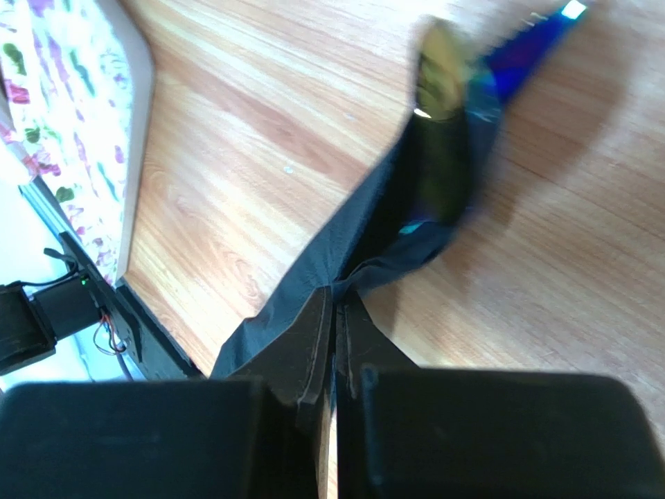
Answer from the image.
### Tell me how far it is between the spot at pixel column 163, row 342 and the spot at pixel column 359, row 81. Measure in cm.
approximately 38.9cm

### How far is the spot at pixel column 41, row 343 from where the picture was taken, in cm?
approximately 47.1cm

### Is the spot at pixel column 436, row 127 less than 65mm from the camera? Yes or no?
no

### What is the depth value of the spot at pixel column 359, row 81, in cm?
approximately 14.1cm

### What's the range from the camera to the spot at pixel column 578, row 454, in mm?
approximately 30mm

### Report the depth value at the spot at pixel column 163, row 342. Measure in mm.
approximately 453mm

